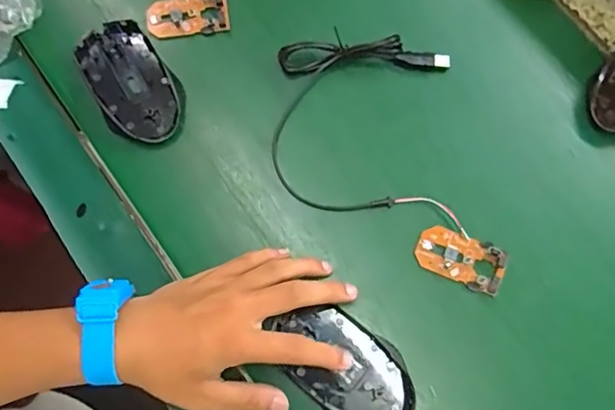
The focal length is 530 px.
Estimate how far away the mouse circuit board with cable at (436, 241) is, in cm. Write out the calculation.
Opposite edges: (283, 47), (493, 295)
Actual span ≈ 25.7 cm
Span in the image = √((493 - 283)² + (295 - 47)²) = 325 px
Distance = focal length × actual span / span in the image = 530 × 25.7 / 325 = 41.9 cm
